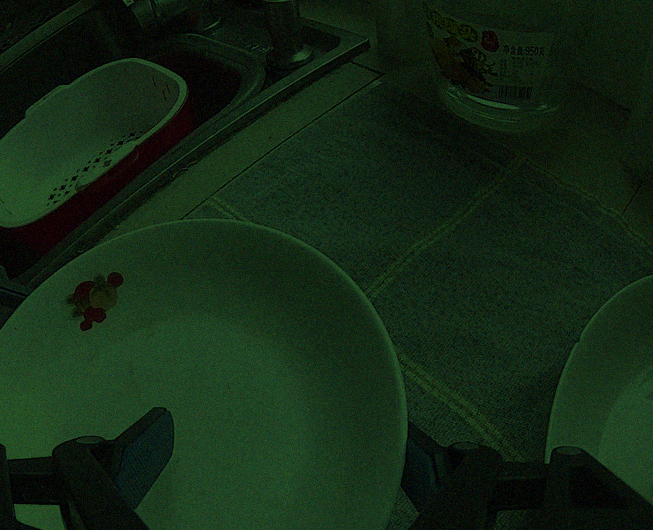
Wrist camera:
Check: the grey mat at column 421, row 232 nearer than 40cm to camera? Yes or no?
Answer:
yes
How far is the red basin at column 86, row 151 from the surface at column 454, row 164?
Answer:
approximately 39.5cm
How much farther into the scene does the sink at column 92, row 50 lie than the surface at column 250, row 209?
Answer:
approximately 42.9cm
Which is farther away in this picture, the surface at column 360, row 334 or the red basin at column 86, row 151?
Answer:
the red basin at column 86, row 151
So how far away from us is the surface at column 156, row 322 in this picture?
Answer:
approximately 18.6cm
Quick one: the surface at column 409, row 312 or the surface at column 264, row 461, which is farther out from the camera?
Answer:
the surface at column 409, row 312
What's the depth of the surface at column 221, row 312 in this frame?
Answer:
approximately 18.2cm
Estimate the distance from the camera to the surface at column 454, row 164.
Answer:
approximately 27.9cm
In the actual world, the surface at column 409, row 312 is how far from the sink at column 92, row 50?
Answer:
approximately 78.1cm
